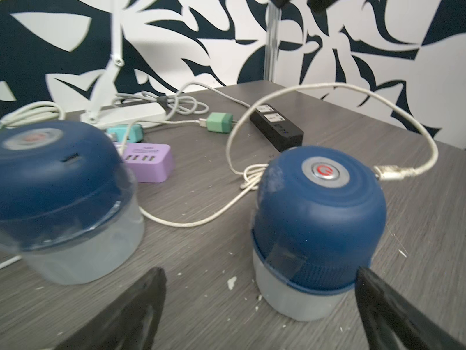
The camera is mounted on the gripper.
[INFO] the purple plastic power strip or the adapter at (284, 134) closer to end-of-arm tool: The purple plastic power strip
